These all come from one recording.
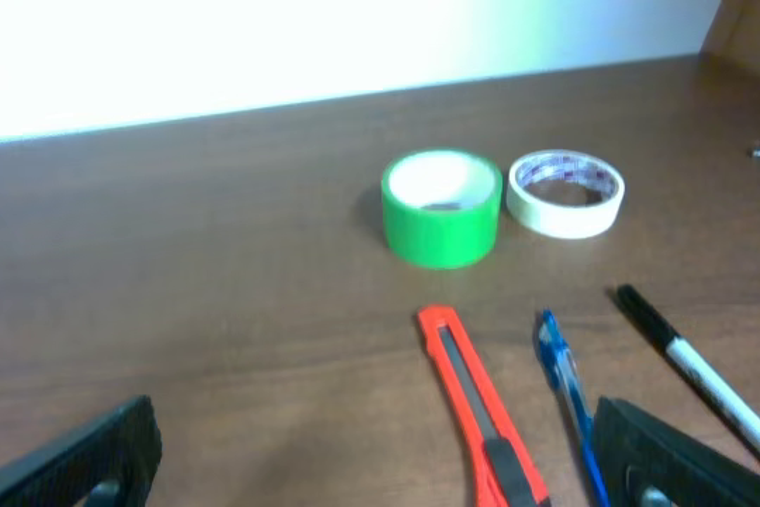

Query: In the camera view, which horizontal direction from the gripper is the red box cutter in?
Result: right
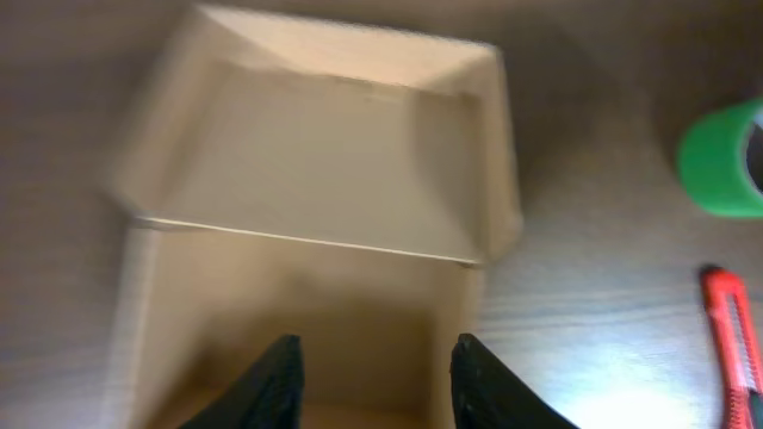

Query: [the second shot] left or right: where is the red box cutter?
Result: right
